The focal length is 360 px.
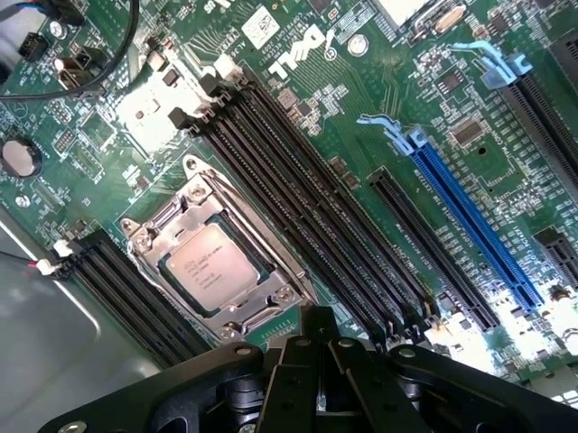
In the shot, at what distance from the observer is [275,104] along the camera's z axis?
156mm

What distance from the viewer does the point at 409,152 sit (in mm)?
139

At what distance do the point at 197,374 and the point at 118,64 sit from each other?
0.15m

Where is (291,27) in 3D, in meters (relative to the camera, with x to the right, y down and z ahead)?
(0.001, -0.081, 0.148)

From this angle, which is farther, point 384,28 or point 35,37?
point 35,37

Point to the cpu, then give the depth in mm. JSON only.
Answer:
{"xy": [212, 269], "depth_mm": 188}

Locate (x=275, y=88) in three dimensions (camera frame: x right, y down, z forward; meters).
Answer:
(-0.006, -0.059, 0.157)

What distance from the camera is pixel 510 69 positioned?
0.12m

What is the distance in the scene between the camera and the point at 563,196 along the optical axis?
14.7 cm

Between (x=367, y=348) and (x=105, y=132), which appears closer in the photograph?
(x=367, y=348)

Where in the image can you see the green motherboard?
(361, 118)

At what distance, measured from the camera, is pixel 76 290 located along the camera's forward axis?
0.22 m

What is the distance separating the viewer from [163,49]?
0.533 feet

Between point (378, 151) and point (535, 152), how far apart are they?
0.205 feet

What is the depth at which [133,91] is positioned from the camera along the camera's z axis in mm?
173

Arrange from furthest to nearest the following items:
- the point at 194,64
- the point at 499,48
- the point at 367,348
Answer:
the point at 194,64, the point at 499,48, the point at 367,348

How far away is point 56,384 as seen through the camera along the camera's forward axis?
0.618 ft

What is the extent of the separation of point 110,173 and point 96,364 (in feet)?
0.38
